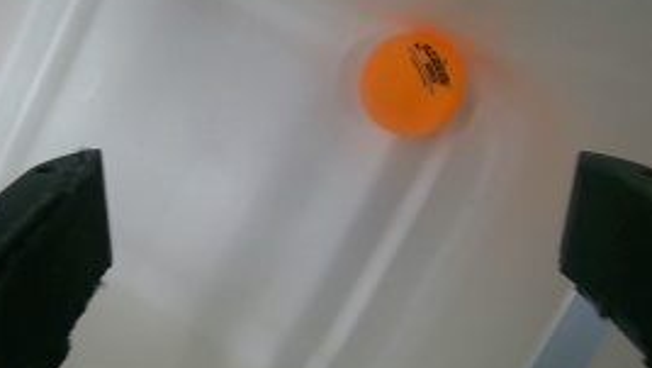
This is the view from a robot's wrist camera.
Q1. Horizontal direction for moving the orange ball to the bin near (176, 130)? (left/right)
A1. Left

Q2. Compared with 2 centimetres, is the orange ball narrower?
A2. Nope

